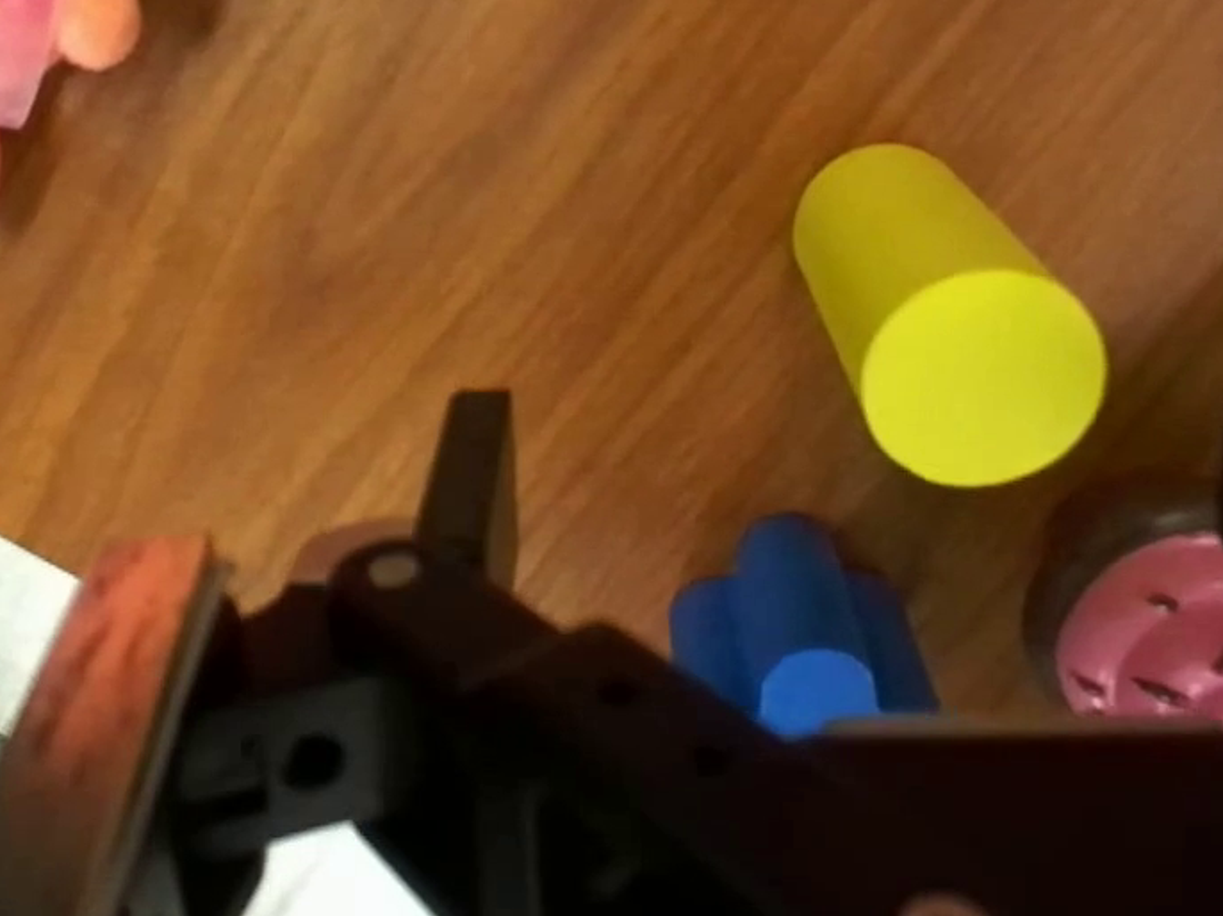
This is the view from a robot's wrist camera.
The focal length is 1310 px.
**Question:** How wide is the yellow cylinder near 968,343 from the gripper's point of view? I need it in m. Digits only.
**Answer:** 0.027

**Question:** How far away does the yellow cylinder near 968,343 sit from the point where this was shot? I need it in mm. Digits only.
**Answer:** 153

